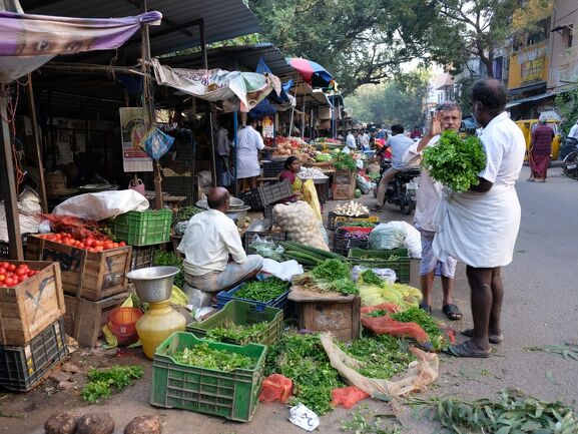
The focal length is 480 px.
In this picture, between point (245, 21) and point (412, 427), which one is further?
point (245, 21)

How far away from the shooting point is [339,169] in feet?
45.7

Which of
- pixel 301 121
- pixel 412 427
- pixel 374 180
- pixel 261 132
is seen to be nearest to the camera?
pixel 412 427

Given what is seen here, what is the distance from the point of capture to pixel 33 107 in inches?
248

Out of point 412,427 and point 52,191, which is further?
point 52,191

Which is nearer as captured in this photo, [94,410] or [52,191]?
[94,410]

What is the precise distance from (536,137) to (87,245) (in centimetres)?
1525

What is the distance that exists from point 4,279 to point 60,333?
696 millimetres

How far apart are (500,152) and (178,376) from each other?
3.04 meters

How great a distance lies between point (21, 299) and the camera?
3.57m

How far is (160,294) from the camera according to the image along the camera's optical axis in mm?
4185

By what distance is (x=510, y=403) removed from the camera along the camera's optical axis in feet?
11.2

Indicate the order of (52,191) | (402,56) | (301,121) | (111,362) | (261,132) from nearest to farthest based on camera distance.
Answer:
(111,362) < (52,191) < (261,132) < (301,121) < (402,56)

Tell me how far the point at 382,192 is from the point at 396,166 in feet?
2.77

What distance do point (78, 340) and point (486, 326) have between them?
12.4 ft

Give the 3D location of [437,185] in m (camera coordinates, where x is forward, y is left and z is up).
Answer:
(5.36, -1.63, 0.34)

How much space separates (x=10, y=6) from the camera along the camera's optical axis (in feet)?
12.8

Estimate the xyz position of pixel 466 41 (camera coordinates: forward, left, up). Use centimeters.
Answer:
(2968, -1081, 1070)

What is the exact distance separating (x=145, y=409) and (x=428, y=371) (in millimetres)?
2194

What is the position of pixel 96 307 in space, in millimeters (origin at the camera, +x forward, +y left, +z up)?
(4582, 1847, -865)

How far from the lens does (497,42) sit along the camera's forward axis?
28031 mm

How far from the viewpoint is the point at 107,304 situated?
15.4ft

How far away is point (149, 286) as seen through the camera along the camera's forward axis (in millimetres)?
4125
